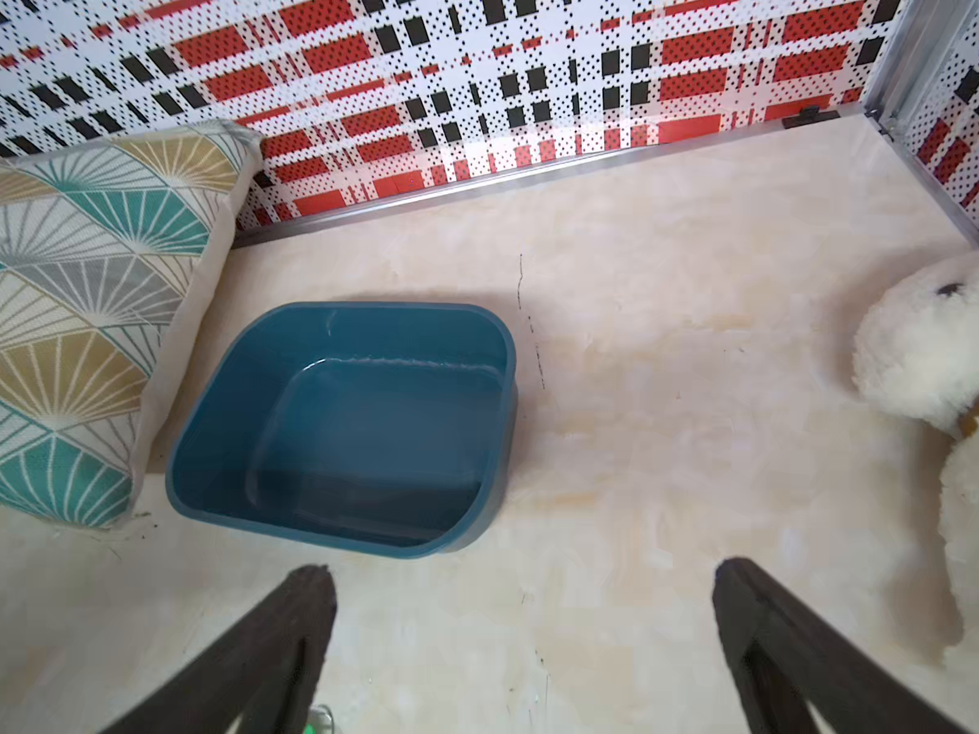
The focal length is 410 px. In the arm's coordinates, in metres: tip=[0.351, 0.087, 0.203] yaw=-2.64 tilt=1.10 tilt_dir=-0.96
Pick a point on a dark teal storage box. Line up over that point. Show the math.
Dark teal storage box: pixel (346, 439)
Where the gripper would land: (588, 646)
Gap right in the image ≈ -0.190 m
Gap up in the image ≈ 0.136 m
Image right, in the arm's axes = (cos(yaw), sin(yaw)) = (cos(-2.64), sin(-2.64)) = (-0.877, -0.481)
Image up, in the arm's axes = (-sin(yaw), cos(yaw)) = (0.481, -0.877)
Move = gap right × image right + gap up × image up = -0.190 × (-0.877, -0.481) + 0.136 × (0.481, -0.877) = (0.232, -0.028) m
New position = tip + move = (0.351, 0.087) + (0.232, -0.028) = (0.583, 0.059) m
Distance to move = √(0.232² + (-0.028)²) = 0.234 m
Lined up already (within 0.02 m)? 0.234 ≥ 0.02, so no
